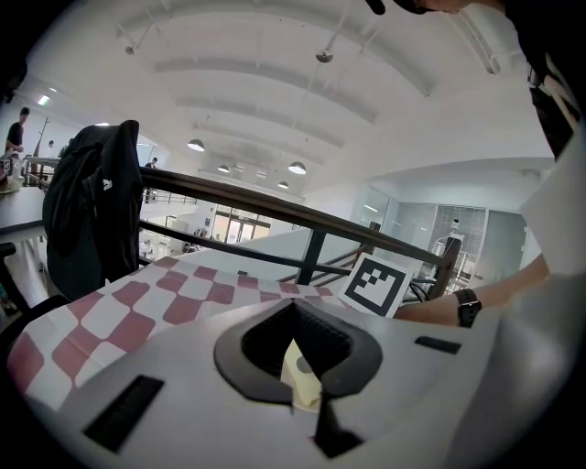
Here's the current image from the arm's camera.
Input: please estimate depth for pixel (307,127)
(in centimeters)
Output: 330.5 cm.
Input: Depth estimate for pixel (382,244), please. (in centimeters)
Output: 64.4 cm.
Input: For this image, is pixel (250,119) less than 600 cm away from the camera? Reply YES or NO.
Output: YES.
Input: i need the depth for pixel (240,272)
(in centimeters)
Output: 201.4 cm.
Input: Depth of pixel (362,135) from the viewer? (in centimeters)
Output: 287.3 cm.
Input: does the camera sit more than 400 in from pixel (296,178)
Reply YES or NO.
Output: NO.
